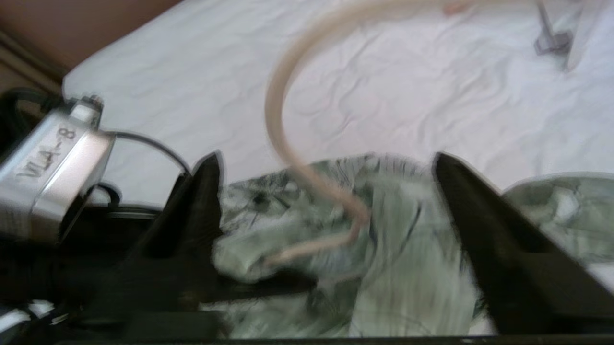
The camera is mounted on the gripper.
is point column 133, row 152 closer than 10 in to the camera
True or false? false
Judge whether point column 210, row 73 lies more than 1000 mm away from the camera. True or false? false
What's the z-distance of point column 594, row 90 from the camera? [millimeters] approx. 505 mm
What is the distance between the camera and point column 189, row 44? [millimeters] approx. 679 mm
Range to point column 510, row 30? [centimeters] approx. 57.8 cm
